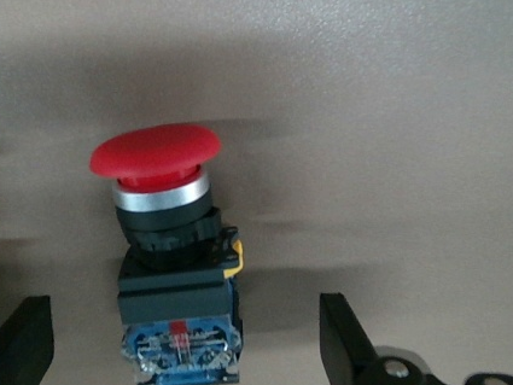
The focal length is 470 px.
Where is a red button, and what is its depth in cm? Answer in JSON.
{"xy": [156, 157], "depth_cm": 13.9}
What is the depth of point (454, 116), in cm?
15.9
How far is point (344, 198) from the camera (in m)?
0.166
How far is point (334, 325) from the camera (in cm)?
13.1
